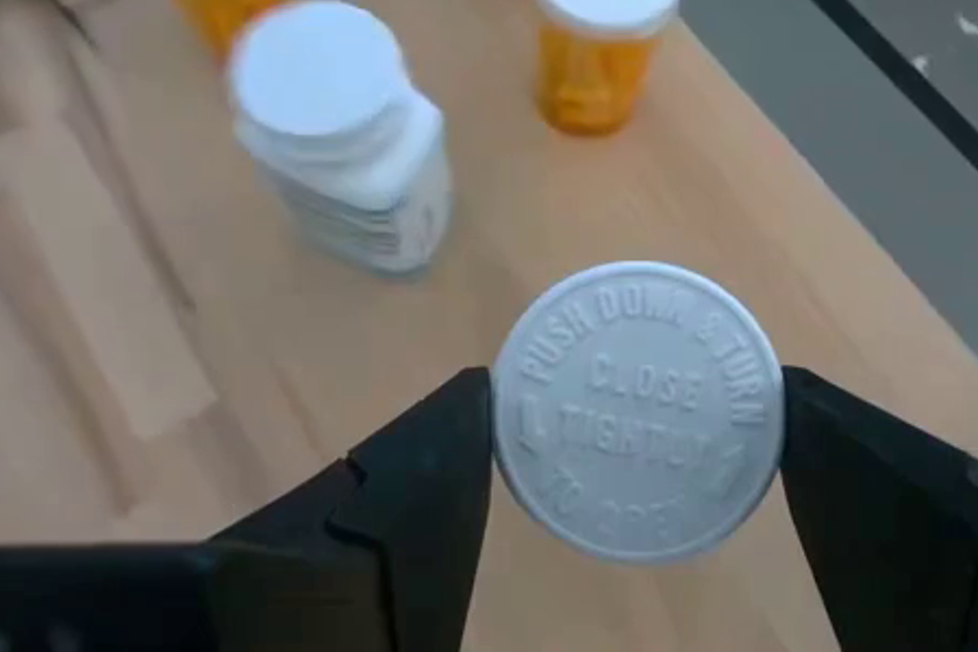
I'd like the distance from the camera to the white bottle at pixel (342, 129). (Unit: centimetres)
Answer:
16.1
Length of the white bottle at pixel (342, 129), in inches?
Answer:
3.2
